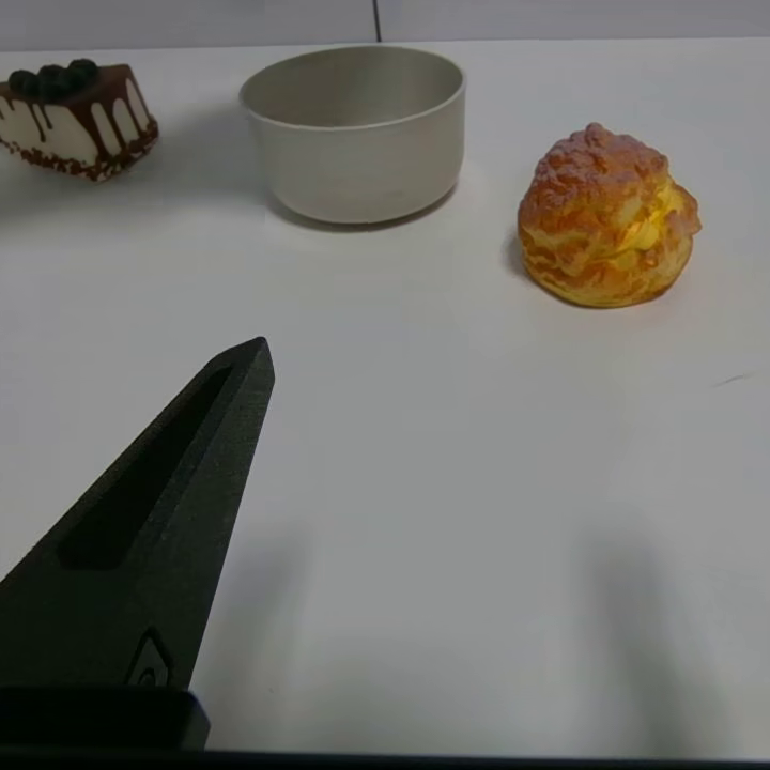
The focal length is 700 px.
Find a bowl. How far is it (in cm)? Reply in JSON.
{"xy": [354, 108], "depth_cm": 42.8}
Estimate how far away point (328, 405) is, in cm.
28.4
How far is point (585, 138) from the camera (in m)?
0.317
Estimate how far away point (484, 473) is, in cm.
25.7
